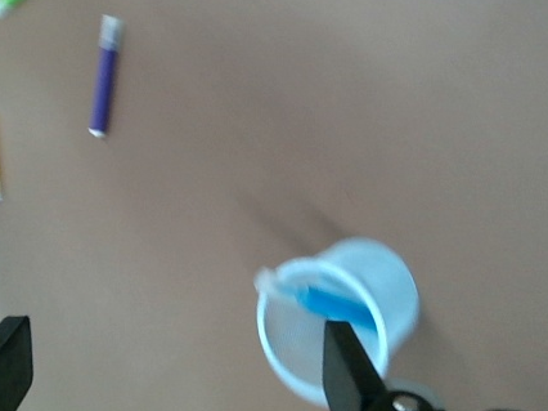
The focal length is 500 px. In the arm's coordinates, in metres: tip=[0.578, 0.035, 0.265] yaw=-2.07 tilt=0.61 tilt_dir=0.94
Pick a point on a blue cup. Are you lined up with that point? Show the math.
Blue cup: pixel (382, 285)
Spot straight below the gripper: (394, 215)
Gap right in the image ≈ 0.005 m (measured parallel to the ground, though from here the point appears left of the landing spot)
Gap up in the image ≈ -0.041 m
Image right, in the arm's axes = (cos(yaw), sin(yaw)) = (cos(-2.07), sin(-2.07)) = (-0.479, -0.878)
Image up, in the arm's axes = (-sin(yaw), cos(yaw)) = (0.878, -0.479)
Move = gap right · image right + gap up · image up = 0.005 · (-0.479, -0.878) + (-0.041) · (0.878, -0.479) = (-0.038, 0.015) m
Goal = tip + move = (0.578, 0.035) + (-0.038, 0.015) = (0.540, 0.050) m
Distance to move = √((-0.038)² + 0.015²) = 0.041 m
Lined up (within 0.02 m)? 0.041 ≥ 0.02, so no
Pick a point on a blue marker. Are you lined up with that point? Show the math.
Blue marker: pixel (327, 300)
Spot straight below the gripper: (394, 215)
Gap right in the image ≈ -0.028 m
Gap up in the image ≈ -0.052 m
Image right, in the arm's axes = (cos(yaw), sin(yaw)) = (cos(-2.07), sin(-2.07)) = (-0.479, -0.878)
Image up, in the arm's axes = (-sin(yaw), cos(yaw)) = (0.878, -0.479)
Move = gap right · image right + gap up · image up = -0.028 · (-0.479, -0.878) + (-0.052) · (0.878, -0.479) = (-0.032, 0.049) m
Goal = tip + move = (0.578, 0.035) + (-0.032, 0.049) = (0.546, 0.084) m
Distance to move = √((-0.032)² + 0.049²) = 0.059 m
Lined up (within 0.02 m)? 0.059 ≥ 0.02, so no
